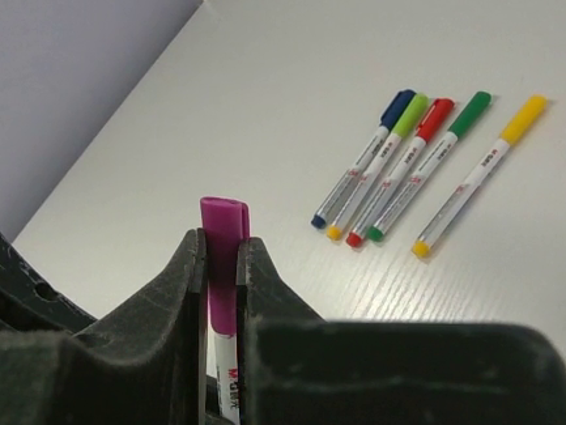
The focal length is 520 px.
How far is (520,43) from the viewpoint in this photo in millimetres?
409

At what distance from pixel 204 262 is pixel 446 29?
42.1 cm

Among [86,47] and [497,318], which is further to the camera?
[86,47]

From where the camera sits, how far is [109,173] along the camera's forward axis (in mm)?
647

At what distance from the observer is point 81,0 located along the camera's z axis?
729 mm

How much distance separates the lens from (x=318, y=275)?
385 mm

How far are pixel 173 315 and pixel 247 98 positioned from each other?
0.509 meters

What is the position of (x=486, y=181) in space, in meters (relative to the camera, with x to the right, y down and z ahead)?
(0.138, -0.022, 0.357)

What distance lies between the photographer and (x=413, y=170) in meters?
0.395

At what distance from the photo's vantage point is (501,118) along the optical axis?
379 millimetres

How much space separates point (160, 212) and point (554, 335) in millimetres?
379

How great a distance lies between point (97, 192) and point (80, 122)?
189mm

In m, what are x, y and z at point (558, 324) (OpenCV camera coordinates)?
(0.146, 0.059, 0.284)

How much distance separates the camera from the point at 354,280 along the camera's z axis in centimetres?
36.6

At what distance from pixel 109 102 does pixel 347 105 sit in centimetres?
46.5

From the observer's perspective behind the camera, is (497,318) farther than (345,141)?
No

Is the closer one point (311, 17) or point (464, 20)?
point (464, 20)

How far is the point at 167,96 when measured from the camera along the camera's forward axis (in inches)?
27.00

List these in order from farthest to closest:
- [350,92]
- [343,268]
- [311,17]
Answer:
[311,17], [350,92], [343,268]

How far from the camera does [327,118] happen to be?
1.580 feet

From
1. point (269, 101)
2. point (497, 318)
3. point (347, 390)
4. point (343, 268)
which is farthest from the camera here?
point (269, 101)

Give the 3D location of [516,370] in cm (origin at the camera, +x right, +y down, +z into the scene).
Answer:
(1.5, 1.0, 3.4)
